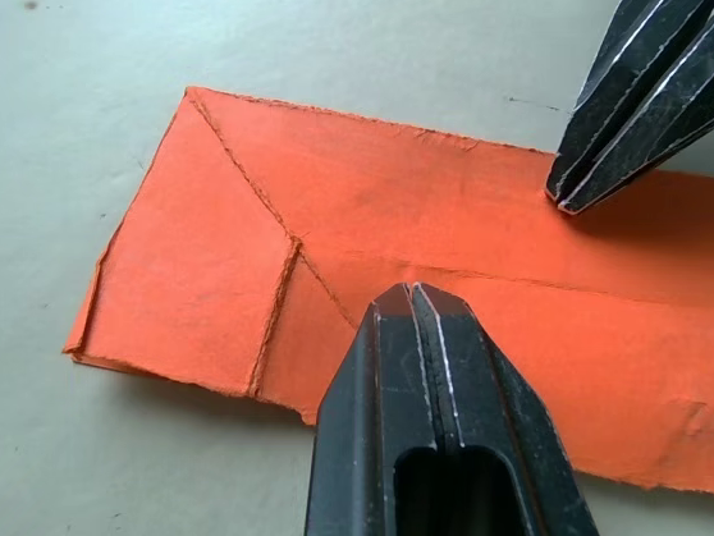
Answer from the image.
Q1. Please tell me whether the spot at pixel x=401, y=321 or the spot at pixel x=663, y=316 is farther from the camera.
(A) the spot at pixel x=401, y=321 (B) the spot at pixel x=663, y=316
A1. (B)

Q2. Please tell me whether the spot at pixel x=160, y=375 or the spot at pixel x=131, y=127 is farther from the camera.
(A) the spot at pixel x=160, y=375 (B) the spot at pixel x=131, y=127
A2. (B)

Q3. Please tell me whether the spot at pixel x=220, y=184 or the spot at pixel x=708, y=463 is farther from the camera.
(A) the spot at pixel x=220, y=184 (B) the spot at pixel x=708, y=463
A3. (A)

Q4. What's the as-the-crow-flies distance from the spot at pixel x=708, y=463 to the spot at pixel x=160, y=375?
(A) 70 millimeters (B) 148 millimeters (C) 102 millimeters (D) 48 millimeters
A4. (C)

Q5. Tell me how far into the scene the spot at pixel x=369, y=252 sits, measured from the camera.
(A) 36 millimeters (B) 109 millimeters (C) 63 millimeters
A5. (B)

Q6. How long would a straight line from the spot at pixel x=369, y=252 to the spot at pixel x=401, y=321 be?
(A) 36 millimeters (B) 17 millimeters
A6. (A)

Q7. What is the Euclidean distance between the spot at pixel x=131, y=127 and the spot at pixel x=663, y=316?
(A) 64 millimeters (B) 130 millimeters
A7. (B)

